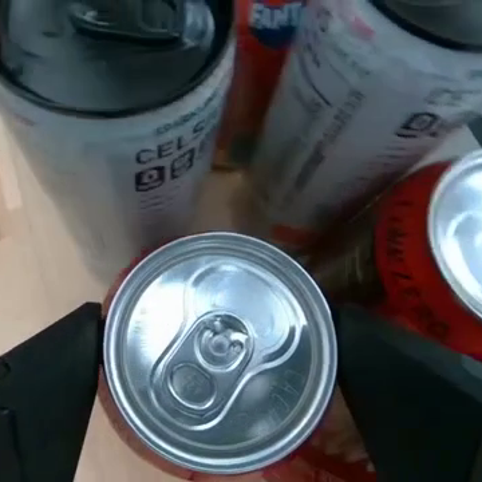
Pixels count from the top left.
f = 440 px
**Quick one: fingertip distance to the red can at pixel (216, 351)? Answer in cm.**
1.2

